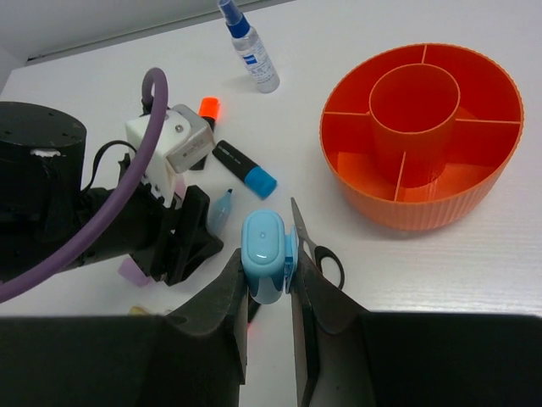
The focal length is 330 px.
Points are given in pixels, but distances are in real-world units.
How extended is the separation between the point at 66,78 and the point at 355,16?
542 millimetres

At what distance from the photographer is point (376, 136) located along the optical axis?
260 millimetres

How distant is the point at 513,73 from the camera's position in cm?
34.1

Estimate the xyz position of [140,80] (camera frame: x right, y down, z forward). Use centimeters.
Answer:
(-22.5, -21.0, 55.1)

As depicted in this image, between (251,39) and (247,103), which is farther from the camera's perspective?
(247,103)

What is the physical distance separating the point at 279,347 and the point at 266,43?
0.41m

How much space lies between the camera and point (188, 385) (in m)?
0.05

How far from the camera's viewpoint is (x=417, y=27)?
0.40 metres

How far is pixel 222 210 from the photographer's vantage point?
0.39 meters

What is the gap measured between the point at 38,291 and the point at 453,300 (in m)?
0.51

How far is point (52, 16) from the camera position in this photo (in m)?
0.67

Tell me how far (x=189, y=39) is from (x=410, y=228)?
1.544ft

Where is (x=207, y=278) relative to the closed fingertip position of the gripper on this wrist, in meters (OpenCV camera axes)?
(-0.075, 0.059, 0.227)

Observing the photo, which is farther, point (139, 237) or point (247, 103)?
point (247, 103)

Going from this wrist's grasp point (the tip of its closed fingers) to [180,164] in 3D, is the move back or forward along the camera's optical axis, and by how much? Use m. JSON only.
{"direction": "forward", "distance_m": 0.102}

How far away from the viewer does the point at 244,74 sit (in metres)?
0.47

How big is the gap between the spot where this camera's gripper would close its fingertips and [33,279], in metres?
0.12

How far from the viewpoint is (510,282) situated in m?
0.28

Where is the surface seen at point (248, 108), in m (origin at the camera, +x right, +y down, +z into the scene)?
(-0.036, -0.131, 0.447)

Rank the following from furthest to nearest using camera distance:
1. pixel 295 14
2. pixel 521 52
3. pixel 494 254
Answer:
pixel 295 14 > pixel 521 52 > pixel 494 254

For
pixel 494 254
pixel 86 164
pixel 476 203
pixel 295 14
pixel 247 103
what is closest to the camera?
pixel 476 203

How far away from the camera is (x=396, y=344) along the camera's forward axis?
0.119ft

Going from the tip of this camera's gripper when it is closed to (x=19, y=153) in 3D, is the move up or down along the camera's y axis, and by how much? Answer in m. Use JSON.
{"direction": "up", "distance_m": 0.051}

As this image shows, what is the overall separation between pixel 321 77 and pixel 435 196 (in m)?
0.22

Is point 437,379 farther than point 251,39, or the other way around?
point 251,39

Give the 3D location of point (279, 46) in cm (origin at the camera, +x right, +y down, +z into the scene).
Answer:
(0.5, -22.7, 47.1)

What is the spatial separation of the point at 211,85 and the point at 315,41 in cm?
16.0
